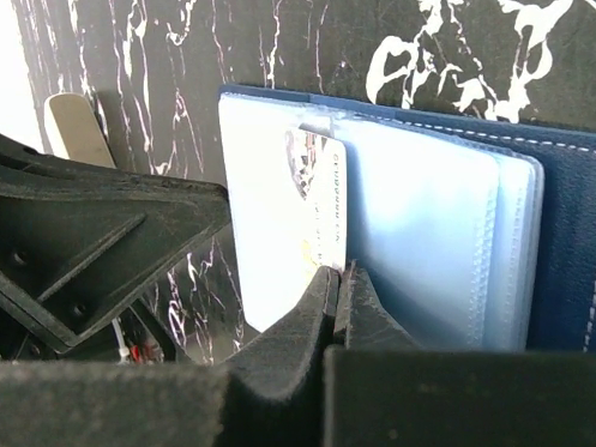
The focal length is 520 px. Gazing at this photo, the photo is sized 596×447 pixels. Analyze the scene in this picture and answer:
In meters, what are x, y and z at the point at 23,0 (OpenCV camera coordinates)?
(-0.252, -0.208, 0.515)

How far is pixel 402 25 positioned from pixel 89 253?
0.151 meters

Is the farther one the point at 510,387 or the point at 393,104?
the point at 393,104

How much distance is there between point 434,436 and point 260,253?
171 mm

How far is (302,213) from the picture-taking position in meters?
0.165

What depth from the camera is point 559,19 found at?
91 millimetres

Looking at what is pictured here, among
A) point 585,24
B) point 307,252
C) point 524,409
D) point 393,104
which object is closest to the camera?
point 524,409

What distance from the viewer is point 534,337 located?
0.107 m

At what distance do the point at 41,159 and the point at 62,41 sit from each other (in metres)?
0.248

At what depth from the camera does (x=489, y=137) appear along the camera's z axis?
109 millimetres

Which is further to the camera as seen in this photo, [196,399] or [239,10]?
[239,10]

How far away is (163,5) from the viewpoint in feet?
0.803

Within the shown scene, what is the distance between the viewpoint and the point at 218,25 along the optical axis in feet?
0.674

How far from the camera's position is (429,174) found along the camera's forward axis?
0.115 m

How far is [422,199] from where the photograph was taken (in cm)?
11.9

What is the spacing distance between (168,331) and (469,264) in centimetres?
31.1

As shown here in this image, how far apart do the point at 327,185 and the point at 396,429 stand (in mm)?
121

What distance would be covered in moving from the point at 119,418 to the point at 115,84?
0.334 metres

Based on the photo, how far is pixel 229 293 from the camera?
265mm

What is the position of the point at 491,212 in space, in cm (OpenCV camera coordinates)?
(4.0, -0.2, 10.3)

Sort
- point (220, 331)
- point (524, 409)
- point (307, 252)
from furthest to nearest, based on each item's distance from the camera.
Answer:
point (220, 331) → point (307, 252) → point (524, 409)

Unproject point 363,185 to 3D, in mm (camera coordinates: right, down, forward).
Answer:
(18, -10, 137)

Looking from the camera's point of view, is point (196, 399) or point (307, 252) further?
point (307, 252)
